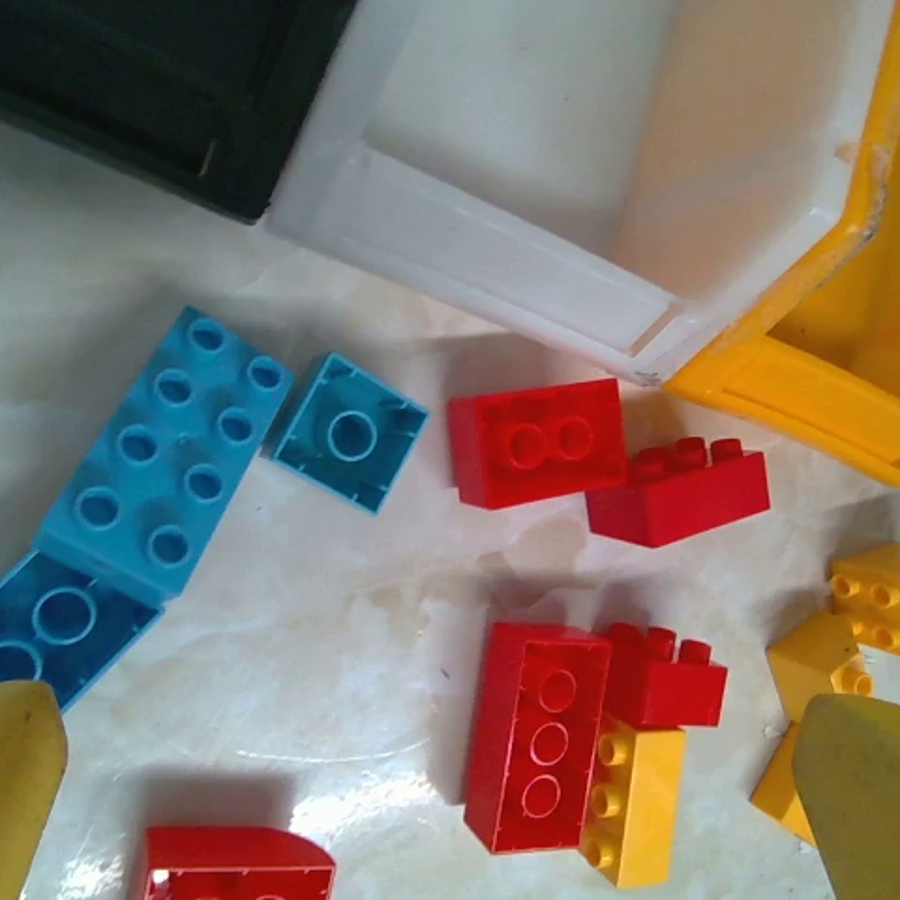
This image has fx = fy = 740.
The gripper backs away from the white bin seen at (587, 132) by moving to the left.
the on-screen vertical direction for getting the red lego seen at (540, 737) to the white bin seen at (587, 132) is up
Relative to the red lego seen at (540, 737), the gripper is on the left.
